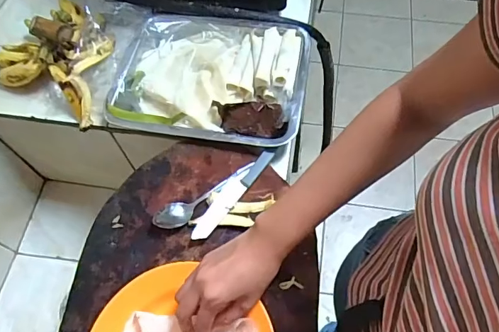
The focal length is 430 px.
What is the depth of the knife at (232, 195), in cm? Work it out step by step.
Edge pixels: (267, 150), (191, 240)
Actual size across the line of sight ~ 16.5 cm
Apparent size = sqrt((267 - 191)**2 + (240 - 150)**2) = 118 px
Distance from the camera = focal length * actual size / apparent size = 430 * 16.5 / 118 = 60.1 cm
